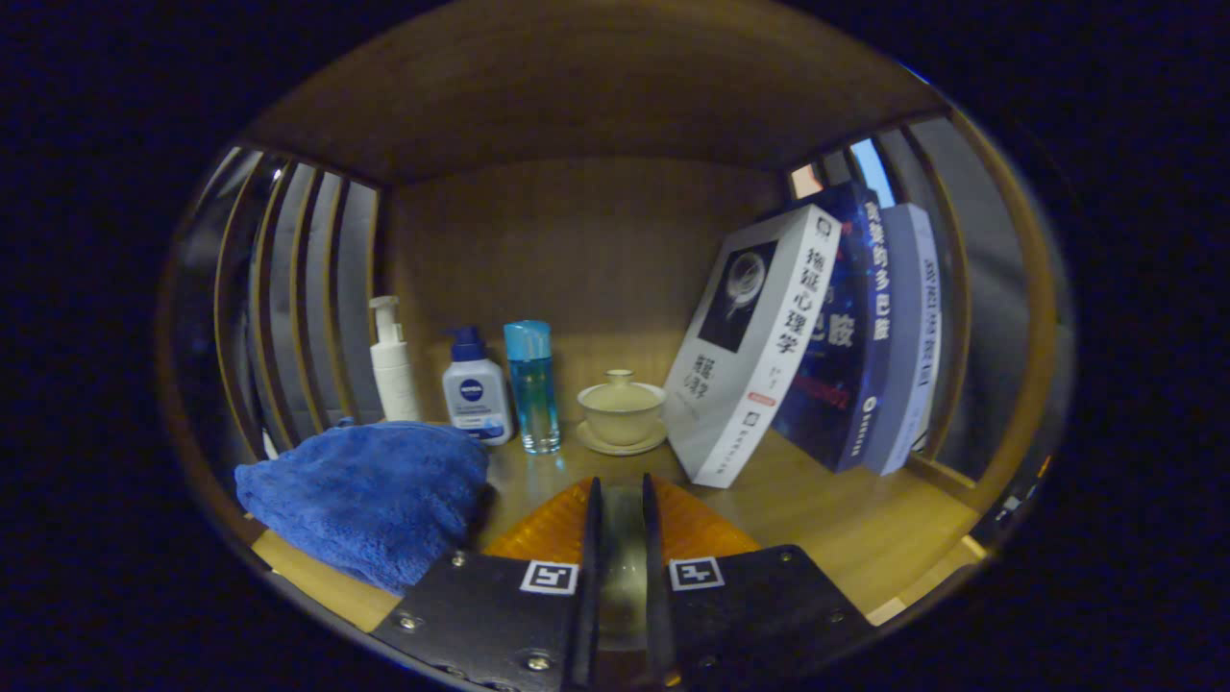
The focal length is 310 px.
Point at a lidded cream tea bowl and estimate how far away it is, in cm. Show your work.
Location: (622, 412)
Opposite edges: (582, 412), (662, 412)
Size in the image = 662 - 582 = 80 px
Physical size: about 6.7 cm
Depth = focal length * physical size / size in the image = 310 * 6.7 / 80 = 26.0 cm
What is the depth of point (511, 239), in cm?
31.9
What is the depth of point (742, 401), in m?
0.19
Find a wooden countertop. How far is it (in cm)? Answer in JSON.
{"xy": [846, 530], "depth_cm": 13.3}
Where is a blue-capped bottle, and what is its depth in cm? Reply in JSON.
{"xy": [474, 388], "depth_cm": 27.4}
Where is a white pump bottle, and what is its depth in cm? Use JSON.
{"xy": [392, 360], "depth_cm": 25.6}
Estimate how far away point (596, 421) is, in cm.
26.0
